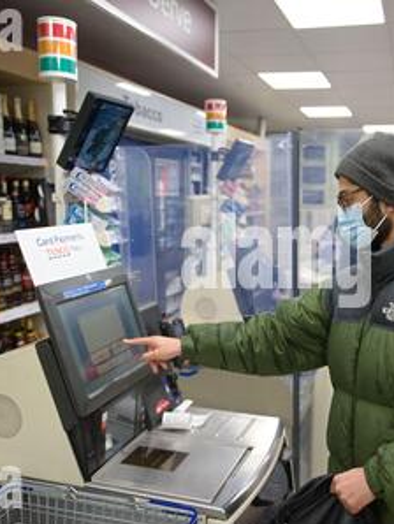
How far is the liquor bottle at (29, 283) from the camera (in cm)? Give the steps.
Edge pixels: (24, 264), (28, 301)
True size ≈ 21.7 cm
Size in the image = √((28 − 24)² + (301 − 264)²) = 37 px
Focal length ≈ 570 px
Depth = focal length × true size ÷ size in the image = 570 × 21.7 ÷ 37 = 334.3 cm
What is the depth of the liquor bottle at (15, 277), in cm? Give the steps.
Edge pixels: (13, 254), (14, 304)
True size ≈ 29.0 cm
Size in the image = √((14 − 13)² + (304 − 254)²) = 50 px
Depth = focal length × true size ÷ size in the image = 570 × 29.0 ÷ 50 = 330.6 cm
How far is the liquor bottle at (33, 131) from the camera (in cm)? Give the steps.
Edge pixels: (31, 100), (36, 156)
True size ≈ 33.1 cm
Size in the image = √((36 − 31)² + (156 − 100)²) = 56 px
Depth = focal length × true size ÷ size in the image = 570 × 33.1 ÷ 56 = 336.9 cm
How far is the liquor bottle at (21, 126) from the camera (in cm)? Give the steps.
Edge pixels: (16, 96), (24, 155)
True size ≈ 34.1 cm
Size in the image = √((24 − 16)² + (155 − 96)²) = 60 px
Depth = focal length × true size ÷ size in the image = 570 × 34.1 ÷ 60 = 323.9 cm
